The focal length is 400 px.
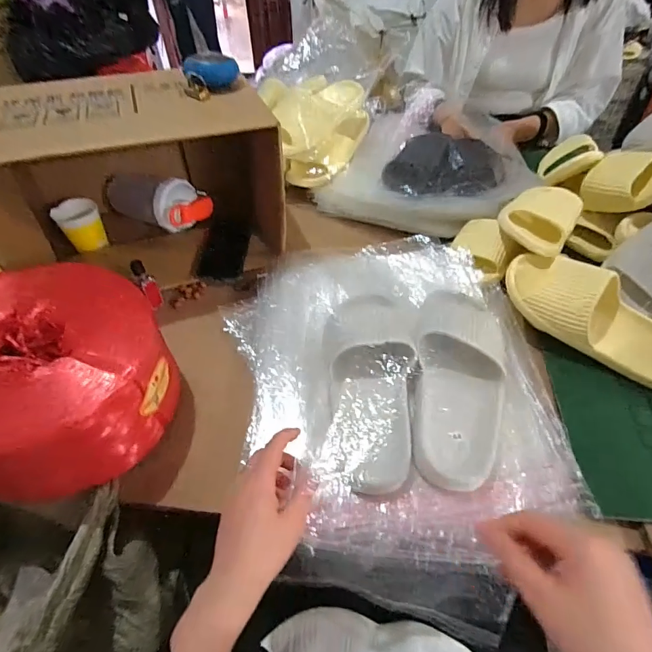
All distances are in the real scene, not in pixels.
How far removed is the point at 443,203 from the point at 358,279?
0.235 meters

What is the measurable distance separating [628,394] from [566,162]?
1.366 feet

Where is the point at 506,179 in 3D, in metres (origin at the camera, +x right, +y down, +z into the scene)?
(0.338, -0.273, 0.748)

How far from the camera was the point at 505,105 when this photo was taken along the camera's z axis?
104.8cm

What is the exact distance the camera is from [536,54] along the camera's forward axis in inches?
37.85

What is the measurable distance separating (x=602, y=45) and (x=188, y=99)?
0.956 meters

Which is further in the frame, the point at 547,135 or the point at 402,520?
the point at 547,135

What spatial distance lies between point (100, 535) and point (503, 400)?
1.540 ft

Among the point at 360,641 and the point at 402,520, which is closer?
the point at 402,520

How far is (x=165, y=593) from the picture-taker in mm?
463

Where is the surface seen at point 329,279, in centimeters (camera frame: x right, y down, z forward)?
(0.6, -7.4, 64.1)

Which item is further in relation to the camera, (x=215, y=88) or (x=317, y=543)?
(x=215, y=88)

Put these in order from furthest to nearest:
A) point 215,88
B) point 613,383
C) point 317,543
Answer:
point 215,88
point 613,383
point 317,543

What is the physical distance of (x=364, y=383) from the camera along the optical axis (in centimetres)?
44.3

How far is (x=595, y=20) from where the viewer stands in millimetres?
902

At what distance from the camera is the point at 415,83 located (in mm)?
1079

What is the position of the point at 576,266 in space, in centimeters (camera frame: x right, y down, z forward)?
(34.9, -8.4, 55.7)

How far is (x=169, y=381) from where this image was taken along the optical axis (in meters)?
0.498

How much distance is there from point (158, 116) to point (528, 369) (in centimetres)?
62.9

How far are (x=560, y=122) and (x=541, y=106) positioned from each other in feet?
0.212

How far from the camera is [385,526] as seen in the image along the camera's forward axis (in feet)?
1.366

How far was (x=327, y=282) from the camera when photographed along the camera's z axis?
636mm

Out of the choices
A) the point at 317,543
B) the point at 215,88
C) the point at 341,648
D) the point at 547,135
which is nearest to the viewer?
the point at 317,543
